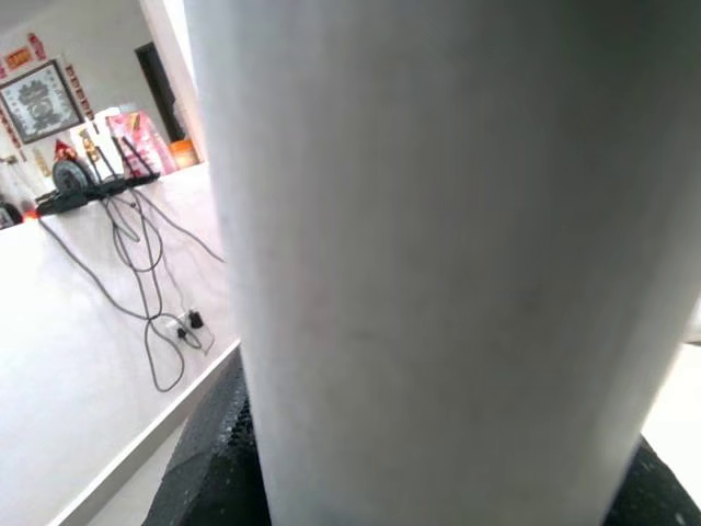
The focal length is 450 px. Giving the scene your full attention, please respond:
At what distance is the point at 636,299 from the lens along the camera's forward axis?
0.046m

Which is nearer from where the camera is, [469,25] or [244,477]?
[469,25]

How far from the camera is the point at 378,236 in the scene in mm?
44

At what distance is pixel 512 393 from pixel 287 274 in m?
0.028

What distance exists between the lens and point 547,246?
0.138 ft

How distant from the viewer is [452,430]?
52mm

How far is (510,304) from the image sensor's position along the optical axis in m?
0.045

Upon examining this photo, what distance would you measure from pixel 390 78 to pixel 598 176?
2.1cm

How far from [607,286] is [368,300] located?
0.024 m

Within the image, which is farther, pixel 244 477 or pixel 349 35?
pixel 244 477

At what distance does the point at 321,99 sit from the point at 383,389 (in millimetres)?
32

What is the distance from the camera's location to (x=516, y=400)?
0.050 metres

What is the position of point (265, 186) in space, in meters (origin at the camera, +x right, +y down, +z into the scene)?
(-0.009, -0.007, 0.046)

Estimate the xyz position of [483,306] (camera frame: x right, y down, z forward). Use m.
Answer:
(0.014, 0.005, 0.045)

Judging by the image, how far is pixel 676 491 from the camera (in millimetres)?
62

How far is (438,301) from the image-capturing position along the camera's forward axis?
1.79 inches

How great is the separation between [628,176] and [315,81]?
29 mm

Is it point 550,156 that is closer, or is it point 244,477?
point 550,156

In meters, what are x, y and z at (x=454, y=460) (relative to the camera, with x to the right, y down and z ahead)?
(0.013, 0.025, 0.055)

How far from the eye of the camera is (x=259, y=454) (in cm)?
6.5
